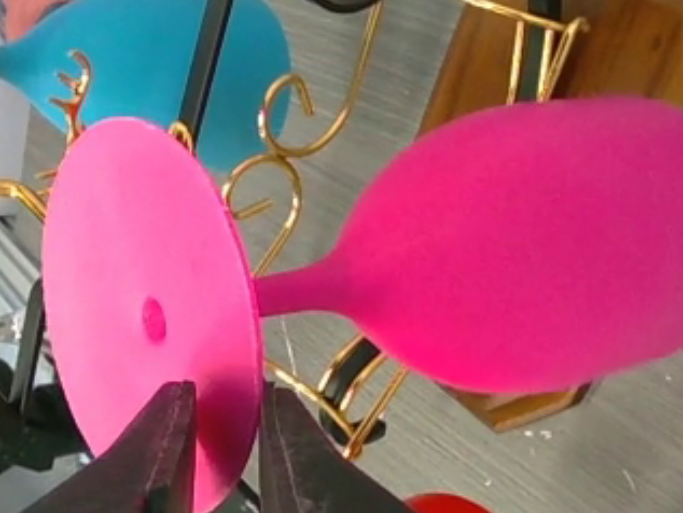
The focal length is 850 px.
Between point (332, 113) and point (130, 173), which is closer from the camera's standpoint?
point (130, 173)

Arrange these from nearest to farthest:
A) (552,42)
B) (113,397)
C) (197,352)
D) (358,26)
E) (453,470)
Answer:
(197,352) < (113,397) < (552,42) < (453,470) < (358,26)

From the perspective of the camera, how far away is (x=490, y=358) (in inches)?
7.07

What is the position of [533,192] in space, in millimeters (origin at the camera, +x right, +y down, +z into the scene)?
(39, -13, 183)

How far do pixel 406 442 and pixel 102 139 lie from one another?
0.349 metres

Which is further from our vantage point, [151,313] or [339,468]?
[151,313]

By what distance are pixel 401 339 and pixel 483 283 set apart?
2.0 centimetres

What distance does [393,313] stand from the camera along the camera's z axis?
6.65 inches

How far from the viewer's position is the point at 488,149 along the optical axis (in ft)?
0.619

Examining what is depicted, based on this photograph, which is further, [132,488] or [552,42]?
[552,42]

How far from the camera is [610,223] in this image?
0.189 m

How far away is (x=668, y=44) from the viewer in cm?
35.3

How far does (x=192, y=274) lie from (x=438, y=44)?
0.331m

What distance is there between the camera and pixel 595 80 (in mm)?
373

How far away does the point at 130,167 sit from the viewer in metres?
0.158

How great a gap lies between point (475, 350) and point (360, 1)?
16.0cm

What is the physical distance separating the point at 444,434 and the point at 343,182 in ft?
0.509

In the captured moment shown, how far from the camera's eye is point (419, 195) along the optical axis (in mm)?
180

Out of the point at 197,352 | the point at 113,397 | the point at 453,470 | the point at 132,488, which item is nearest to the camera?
the point at 132,488

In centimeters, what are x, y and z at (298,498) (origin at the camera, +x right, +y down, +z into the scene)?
(-0.5, 2.6, 9.0)

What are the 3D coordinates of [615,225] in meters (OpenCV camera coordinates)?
(0.058, -0.006, 0.190)

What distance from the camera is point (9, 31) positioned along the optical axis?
735 millimetres

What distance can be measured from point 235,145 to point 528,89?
12.9 cm
